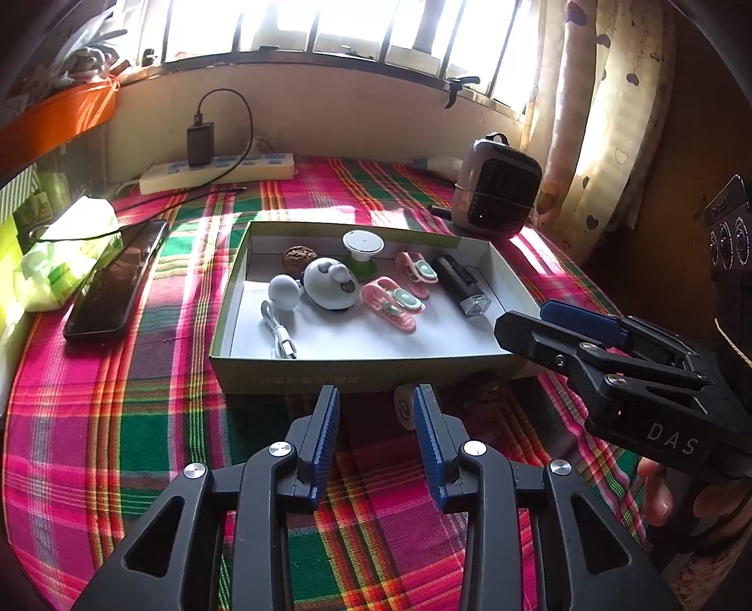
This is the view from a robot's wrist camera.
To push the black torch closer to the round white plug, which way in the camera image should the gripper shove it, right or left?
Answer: left
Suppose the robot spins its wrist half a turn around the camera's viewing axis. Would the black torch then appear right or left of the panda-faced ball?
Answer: left
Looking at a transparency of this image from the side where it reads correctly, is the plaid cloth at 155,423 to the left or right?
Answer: left
